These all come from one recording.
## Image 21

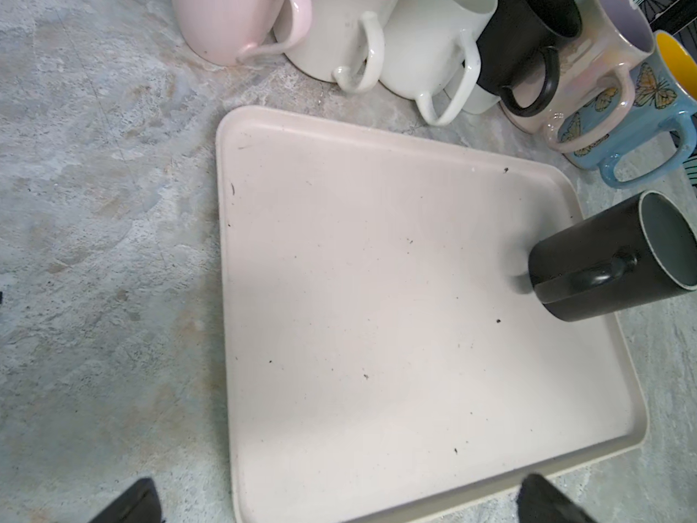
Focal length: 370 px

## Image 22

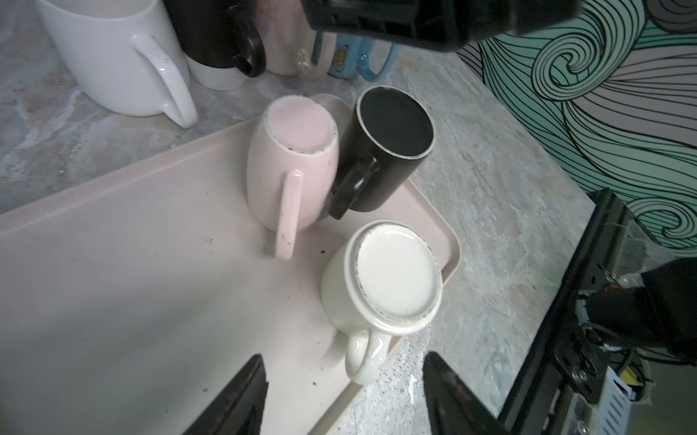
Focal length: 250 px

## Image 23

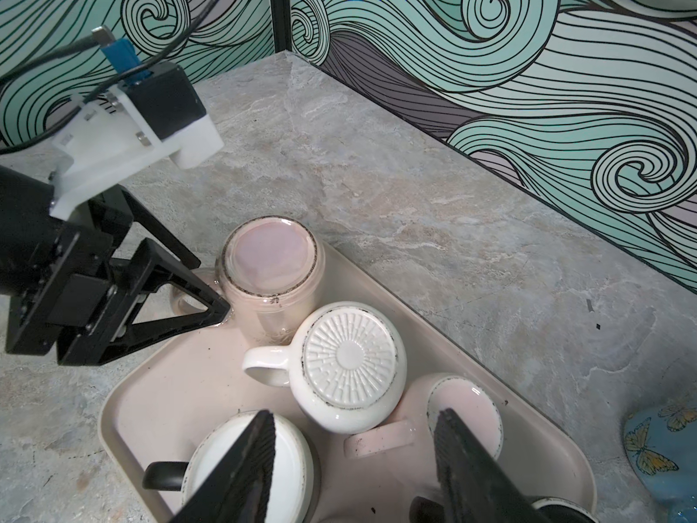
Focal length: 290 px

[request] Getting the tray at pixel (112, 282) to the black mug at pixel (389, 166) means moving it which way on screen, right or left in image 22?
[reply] right
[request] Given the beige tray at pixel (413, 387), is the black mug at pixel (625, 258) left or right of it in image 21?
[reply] right
